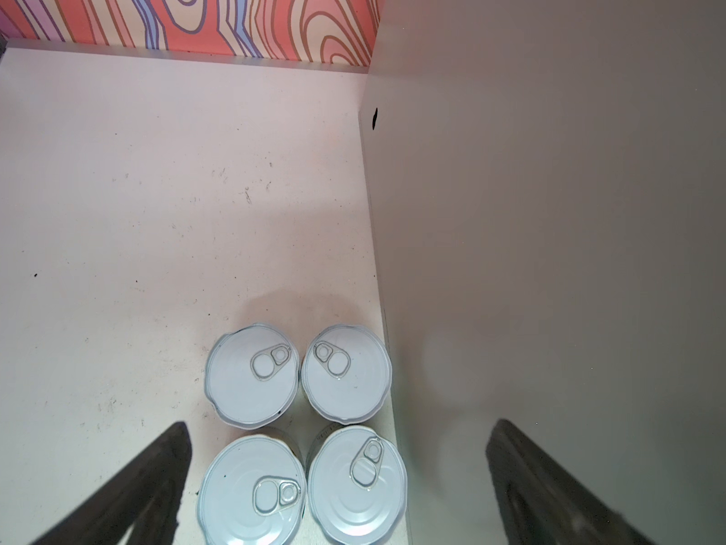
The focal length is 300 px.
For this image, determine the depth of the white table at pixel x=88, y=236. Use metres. approximately 0.298 m
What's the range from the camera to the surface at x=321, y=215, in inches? approximately 14.3 in
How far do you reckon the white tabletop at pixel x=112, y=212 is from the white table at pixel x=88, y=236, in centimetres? approximately 3.3 cm
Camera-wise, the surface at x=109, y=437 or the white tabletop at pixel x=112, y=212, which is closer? the surface at x=109, y=437
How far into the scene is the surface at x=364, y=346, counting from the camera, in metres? approximately 0.261 m
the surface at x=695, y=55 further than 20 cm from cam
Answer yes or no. no
